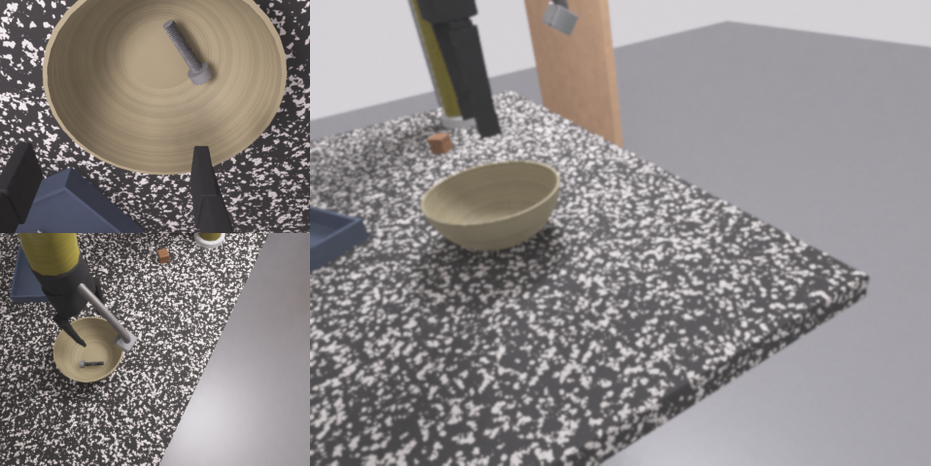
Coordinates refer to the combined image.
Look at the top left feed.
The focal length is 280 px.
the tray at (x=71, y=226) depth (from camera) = 41.5 cm
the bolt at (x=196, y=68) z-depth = 22.7 cm
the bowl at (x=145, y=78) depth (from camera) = 25.3 cm
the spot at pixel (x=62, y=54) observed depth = 19.4 cm
